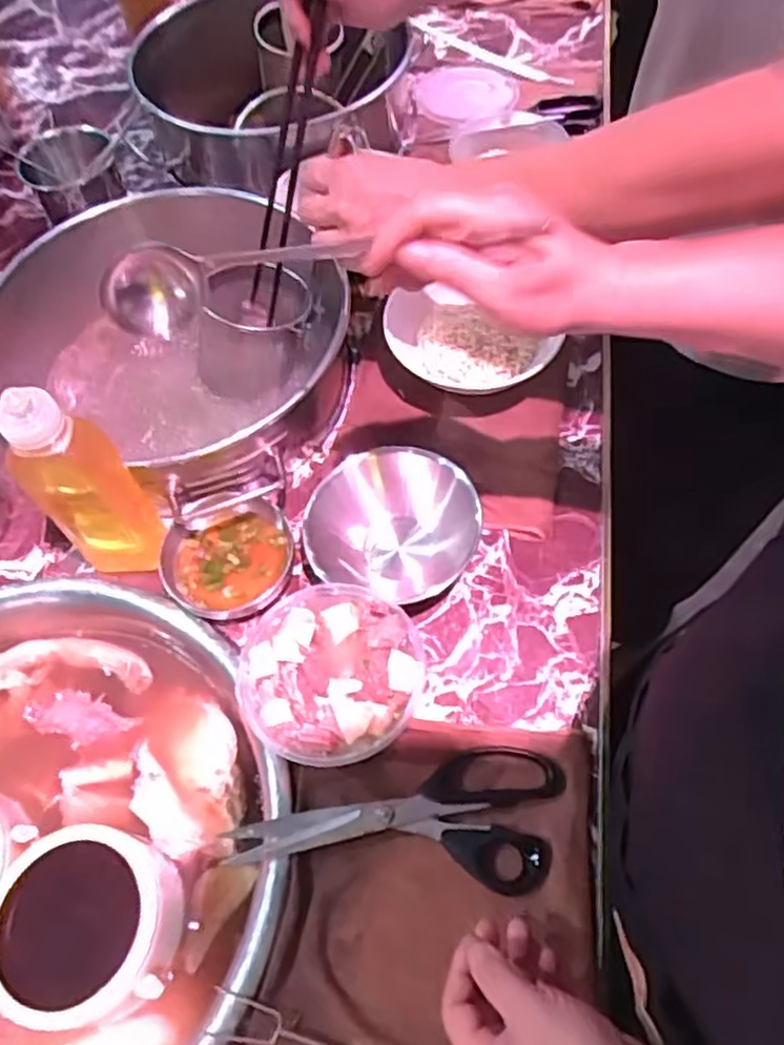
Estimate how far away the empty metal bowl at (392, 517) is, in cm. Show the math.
Opposite edges: (301, 524), (482, 524)
Actual span across the line of sight ≈ 16.1 cm
Apparent span = 482 − 301 = 181 px
Focal length ≈ 720 px
Depth = focal length × actual span ÷ apparent span = 720 × 16.1 ÷ 181 = 64.0 cm
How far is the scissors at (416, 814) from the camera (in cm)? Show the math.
Opposite edges: (230, 834), (549, 871)
Actual span across the line of sight ≈ 24.0 cm
Apparent span = √((549 − 230)² + (871 − 834)²) = 321 px
Depth = focal length × actual span ÷ apparent span = 720 × 24.0 ÷ 321 = 53.8 cm
